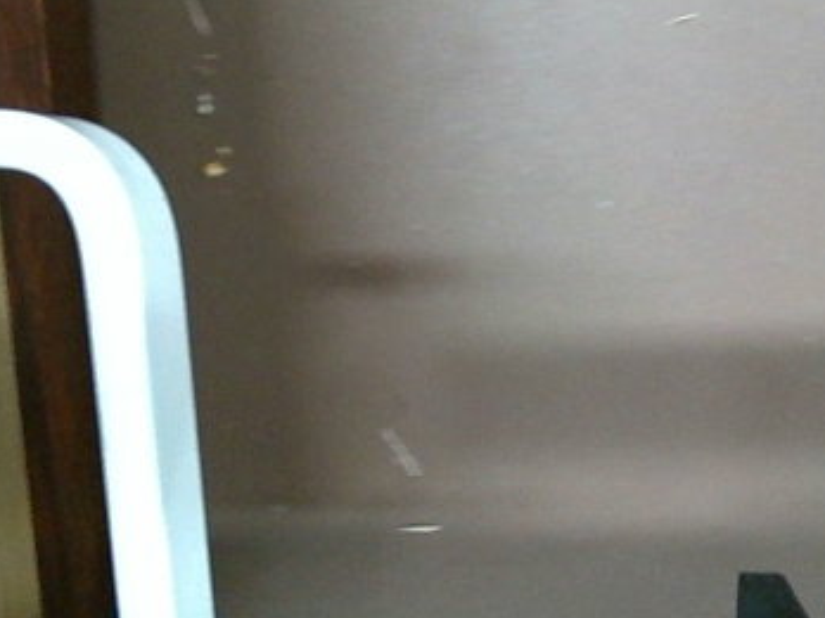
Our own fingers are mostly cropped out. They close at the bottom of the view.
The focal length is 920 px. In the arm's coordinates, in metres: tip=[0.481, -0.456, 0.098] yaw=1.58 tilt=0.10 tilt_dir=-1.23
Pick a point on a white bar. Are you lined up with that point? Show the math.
White bar: pixel (110, 192)
Spot straight below the gripper: (524, 422)
Error right in the image ≈ -0.038 m
Error up in the image ≈ 0.075 m
Image right, in the arm's axes = (cos(yaw), sin(yaw)) = (cos(1.58), sin(1.58)) = (-0.009, 1.000)
Image up, in the arm's axes = (-sin(yaw), cos(yaw)) = (-1.000, -0.009)
Move = error right × image right + error up × image up = -0.038 × (-0.009, 1.000) + 0.075 × (-1.000, -0.009) = (-0.075, -0.039) m
New position = tip + move = (0.481, -0.456) + (-0.075, -0.039) = (0.406, -0.495) m
Distance to move = √((-0.075)² + (-0.039)²) = 0.085 m
Lined up (within 0.02 m)? 0.085 ≥ 0.02, so no
